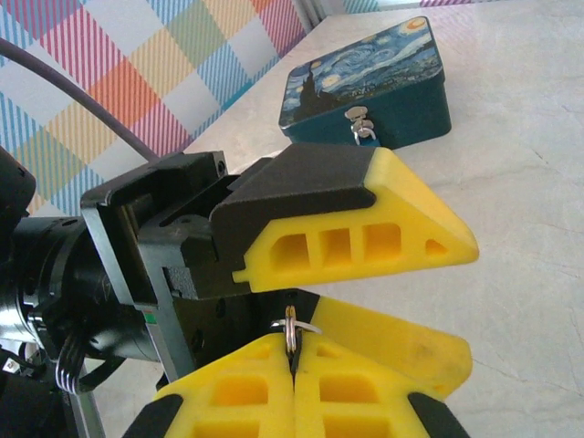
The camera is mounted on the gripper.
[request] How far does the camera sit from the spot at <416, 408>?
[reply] The camera sees the spot at <416, 408> at a depth of 6 cm.
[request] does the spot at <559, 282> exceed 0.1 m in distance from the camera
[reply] Yes.
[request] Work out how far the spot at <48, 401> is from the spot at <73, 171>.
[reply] The distance of the spot at <48, 401> from the spot at <73, 171> is about 37 cm.
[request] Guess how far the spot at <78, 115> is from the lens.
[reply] From where the picture was taken, the spot at <78, 115> is about 58 cm away.
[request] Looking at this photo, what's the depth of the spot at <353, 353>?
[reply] The spot at <353, 353> sits 8 cm from the camera.
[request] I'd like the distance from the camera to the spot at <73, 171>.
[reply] Along the camera's viewing axis, the spot at <73, 171> is 60 cm out.
